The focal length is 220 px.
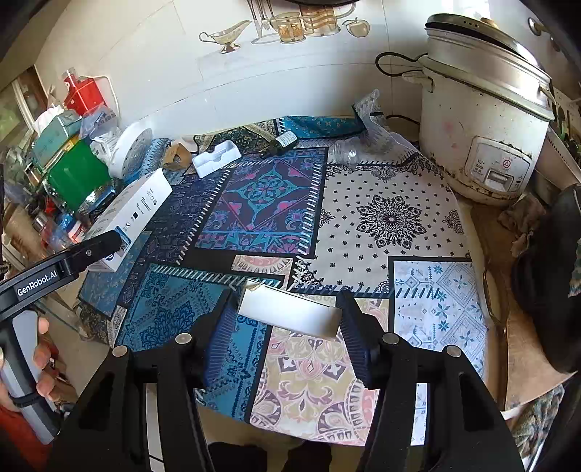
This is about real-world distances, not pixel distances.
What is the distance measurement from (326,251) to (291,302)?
180mm

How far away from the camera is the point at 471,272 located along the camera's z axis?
20.8 centimetres

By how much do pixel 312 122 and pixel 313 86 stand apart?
0.083 meters

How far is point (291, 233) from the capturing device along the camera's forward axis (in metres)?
0.315

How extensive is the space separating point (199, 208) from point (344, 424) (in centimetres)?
40.8

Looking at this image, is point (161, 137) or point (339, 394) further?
point (161, 137)

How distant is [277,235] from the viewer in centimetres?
31.7

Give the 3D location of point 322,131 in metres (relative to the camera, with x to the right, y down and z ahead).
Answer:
(0.087, -0.241, 0.453)

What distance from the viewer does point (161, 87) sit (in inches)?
17.03

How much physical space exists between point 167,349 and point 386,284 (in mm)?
234

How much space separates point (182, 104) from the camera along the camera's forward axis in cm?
47.5

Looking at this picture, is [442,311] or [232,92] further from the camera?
[232,92]

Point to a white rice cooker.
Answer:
(483, 120)

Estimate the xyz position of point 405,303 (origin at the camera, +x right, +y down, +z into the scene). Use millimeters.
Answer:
(135, 70, 216)

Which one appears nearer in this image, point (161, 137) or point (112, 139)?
point (112, 139)

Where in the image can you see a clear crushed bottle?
[345,151]

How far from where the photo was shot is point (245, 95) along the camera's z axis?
440 mm

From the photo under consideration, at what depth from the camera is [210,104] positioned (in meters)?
0.470

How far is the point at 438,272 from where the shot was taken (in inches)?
8.84

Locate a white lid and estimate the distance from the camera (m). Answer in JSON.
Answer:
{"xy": [289, 312], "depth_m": 0.108}
